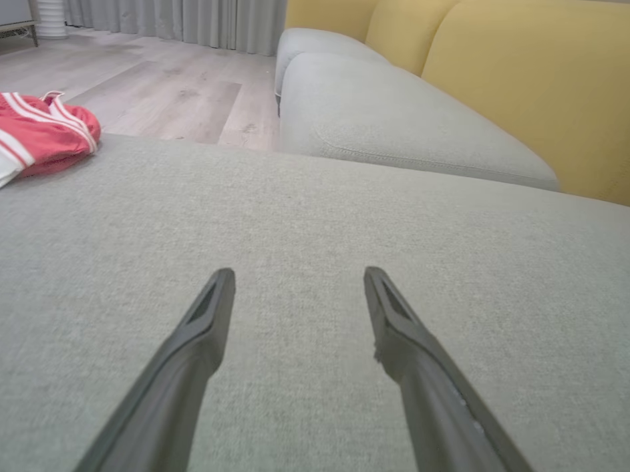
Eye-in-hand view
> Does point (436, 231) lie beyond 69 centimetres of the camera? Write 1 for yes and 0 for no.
0
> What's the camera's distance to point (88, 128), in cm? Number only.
33.9
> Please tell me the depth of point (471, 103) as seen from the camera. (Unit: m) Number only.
1.131
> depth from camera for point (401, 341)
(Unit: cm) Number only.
7.6
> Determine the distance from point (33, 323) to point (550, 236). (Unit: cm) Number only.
43.7
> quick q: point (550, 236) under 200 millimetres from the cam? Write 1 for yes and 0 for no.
0
